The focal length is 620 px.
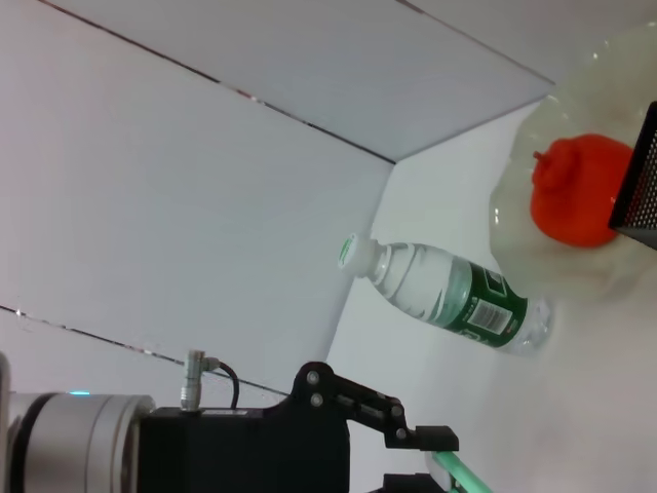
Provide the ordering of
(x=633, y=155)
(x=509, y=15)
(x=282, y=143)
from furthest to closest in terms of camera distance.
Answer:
(x=282, y=143), (x=509, y=15), (x=633, y=155)

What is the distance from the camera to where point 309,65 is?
0.769m

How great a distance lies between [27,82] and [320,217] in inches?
17.58

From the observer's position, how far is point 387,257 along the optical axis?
18.85 inches

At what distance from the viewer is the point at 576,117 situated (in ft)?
1.727

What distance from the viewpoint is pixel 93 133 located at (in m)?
0.868

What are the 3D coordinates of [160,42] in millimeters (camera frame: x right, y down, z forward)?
(-239, -281, 856)

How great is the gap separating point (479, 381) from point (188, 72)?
61.4cm

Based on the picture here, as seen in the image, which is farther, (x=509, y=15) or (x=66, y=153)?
(x=66, y=153)

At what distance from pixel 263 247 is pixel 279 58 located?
288 mm

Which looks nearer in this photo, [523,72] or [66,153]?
[523,72]

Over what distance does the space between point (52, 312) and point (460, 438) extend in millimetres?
575

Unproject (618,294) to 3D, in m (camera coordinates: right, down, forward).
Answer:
(0.204, 0.033, 0.453)

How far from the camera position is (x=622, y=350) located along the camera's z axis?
43.0cm

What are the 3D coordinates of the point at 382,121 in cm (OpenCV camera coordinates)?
(6.5, -17.5, 86.2)

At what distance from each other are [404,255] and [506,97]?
0.967 ft

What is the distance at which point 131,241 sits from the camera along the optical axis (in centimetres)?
88.0

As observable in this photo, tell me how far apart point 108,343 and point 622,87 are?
0.706 m

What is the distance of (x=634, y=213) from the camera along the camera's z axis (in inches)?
12.79

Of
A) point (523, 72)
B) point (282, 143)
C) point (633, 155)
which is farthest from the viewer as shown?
point (282, 143)

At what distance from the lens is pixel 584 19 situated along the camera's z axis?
51.1cm

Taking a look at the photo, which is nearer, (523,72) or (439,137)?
(523,72)

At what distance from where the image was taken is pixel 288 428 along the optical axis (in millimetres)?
275
